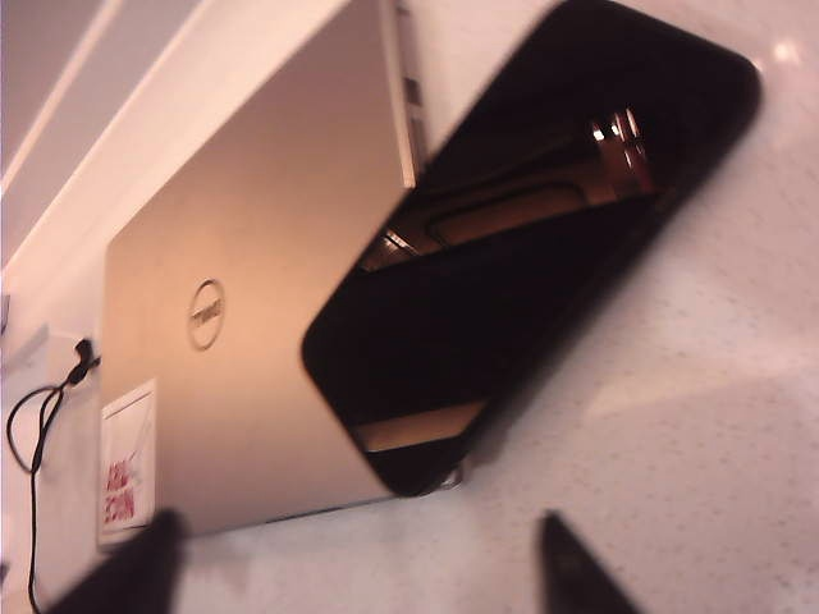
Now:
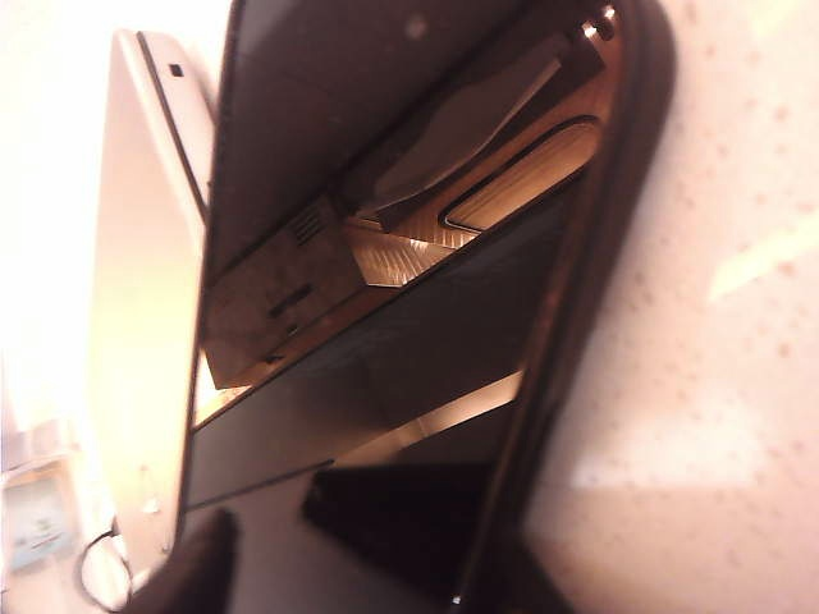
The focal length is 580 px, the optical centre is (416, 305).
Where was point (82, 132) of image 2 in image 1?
[251, 40]
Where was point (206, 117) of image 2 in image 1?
[417, 45]
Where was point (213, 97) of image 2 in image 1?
[428, 36]
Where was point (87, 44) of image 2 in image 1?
out of view
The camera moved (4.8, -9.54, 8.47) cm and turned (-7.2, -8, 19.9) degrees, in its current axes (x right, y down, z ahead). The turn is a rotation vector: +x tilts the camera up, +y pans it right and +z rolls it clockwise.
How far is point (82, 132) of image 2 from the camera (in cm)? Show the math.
In image 1: (251, 40)
Lens distortion: small
Without the rotation = (251, 40) rotated by (7.2, 8, -19.9) degrees = (234, 22)
Disparity in x = 234 - 82 = 152 px
Pixels from centre = 234 - 416 = -182 px
Depth = (focal length * move right - pixels from centre * move ahead) / disparity = (580 * 4.8 - (-182) * 8.47) / 152 = (2784 - (-1541.54)) / 152 = 4325.54 / 152 = 28.5 cm
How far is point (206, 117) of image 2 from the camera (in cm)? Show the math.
In image 1: (417, 45)
Lens distortion: small
Without the rotation = (417, 45) rotated by (7.2, 8, -19.9) degrees = (392, -44)
Disparity in x = 392 - 206 = 186 px
Pixels from centre = 392 - 416 = -24 px
Depth = (focal length * move right - pixels from centre * move ahead) / disparity = (580 * 4.8 - (-24) * 8.47) / 186 = (2784 - (-203.28)) / 186 = 2987.28 / 186 = 16.1 cm
